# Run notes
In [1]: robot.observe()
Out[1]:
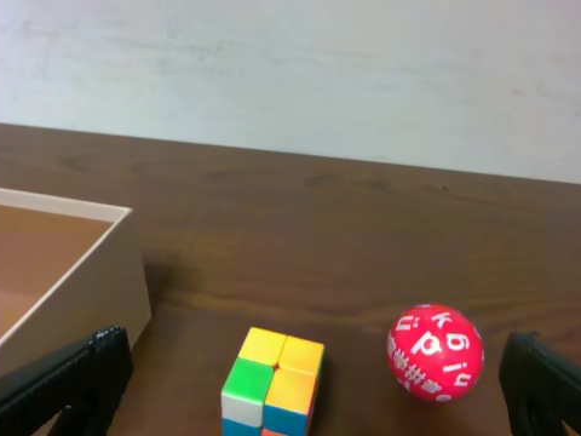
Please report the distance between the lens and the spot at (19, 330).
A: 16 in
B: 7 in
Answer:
B
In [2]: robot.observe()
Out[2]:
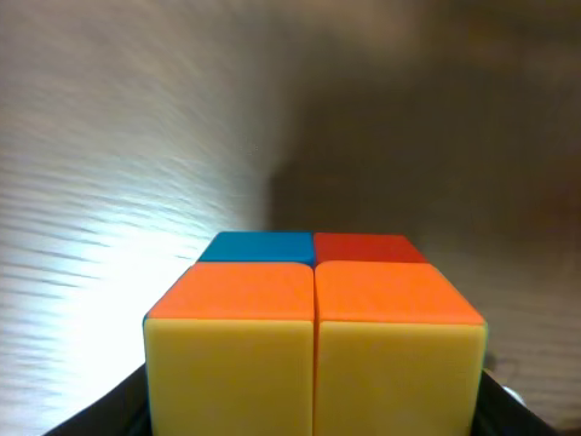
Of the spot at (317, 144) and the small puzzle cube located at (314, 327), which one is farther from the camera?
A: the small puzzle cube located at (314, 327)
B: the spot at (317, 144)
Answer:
B
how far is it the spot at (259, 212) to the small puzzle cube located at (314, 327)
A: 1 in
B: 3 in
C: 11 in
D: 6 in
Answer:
B
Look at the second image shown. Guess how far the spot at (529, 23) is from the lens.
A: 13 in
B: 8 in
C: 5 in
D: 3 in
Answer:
C
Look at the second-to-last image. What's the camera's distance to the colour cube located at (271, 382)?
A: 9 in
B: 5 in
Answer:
A
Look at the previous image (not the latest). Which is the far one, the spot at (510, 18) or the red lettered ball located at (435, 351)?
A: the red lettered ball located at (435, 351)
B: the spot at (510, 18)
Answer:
B
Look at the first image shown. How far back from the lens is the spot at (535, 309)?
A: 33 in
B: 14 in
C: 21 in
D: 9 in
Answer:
B
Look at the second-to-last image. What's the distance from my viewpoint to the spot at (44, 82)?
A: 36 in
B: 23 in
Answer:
B
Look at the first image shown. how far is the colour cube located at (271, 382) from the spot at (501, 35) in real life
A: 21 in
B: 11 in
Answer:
A
